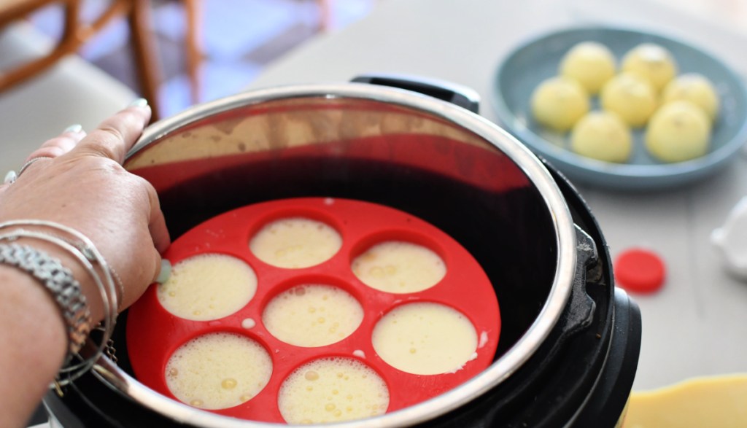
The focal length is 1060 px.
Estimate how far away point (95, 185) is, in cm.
51.0
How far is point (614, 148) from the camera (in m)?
0.793
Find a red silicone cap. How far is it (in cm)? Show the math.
Pixel: (640, 270)
Edges: (615, 264), (663, 278)
Size in pixels = sqrt((663 - 615)^2 + (278 - 264)^2) = 50 px
Actual size ≈ 3.4 cm
Distance from the camera = focal length * actual size / size in pixels = 1060 * 3.4 / 50 = 72.1 cm
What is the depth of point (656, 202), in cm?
77.5
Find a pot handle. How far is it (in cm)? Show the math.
Pixel: (427, 88)
Edges: (353, 78), (478, 100)
Size in pixels = sqrt((478 - 353)^2 + (100 - 78)^2) = 127 px
Actual size ≈ 7.5 cm
Distance from the camera = focal length * actual size / size in pixels = 1060 * 7.5 / 127 = 62.6 cm
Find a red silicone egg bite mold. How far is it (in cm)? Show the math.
Pixel: (333, 273)
Edges: (129, 311), (491, 291)
Size in pixels = sqrt((491 - 129)^2 + (311 - 291)^2) = 363 px
Actual size ≈ 20.0 cm
Distance from the camera = focal length * actual size / size in pixels = 1060 * 20.0 / 363 = 58.4 cm
